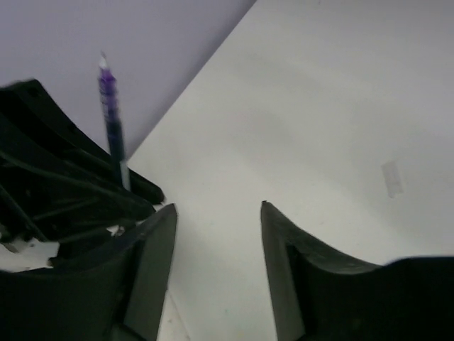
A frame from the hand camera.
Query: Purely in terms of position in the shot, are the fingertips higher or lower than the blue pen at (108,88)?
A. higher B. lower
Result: B
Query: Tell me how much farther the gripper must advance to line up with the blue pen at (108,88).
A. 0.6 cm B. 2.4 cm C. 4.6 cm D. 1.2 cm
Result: C
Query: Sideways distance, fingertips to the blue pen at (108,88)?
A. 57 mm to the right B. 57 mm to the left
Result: B
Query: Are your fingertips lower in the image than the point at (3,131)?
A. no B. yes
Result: B
